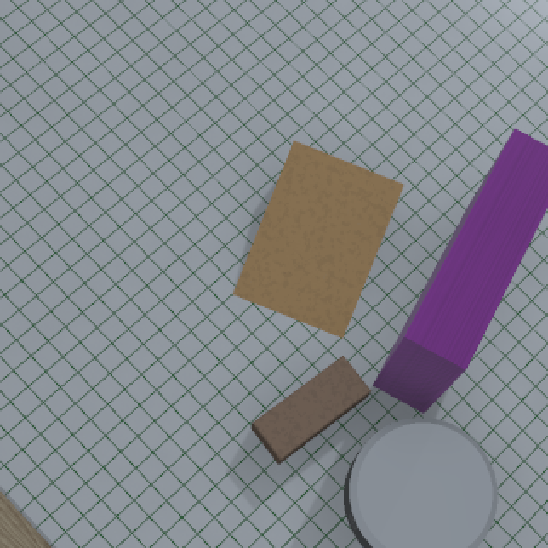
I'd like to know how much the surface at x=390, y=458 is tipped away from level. 0°
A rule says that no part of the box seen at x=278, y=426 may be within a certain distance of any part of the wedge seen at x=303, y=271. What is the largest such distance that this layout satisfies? 16 millimetres
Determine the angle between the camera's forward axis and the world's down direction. 18°
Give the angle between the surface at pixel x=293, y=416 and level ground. 0°
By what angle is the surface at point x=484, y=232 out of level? 0°
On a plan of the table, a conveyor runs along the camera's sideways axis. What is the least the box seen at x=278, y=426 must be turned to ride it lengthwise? 37°
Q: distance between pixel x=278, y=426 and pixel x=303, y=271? 99 millimetres
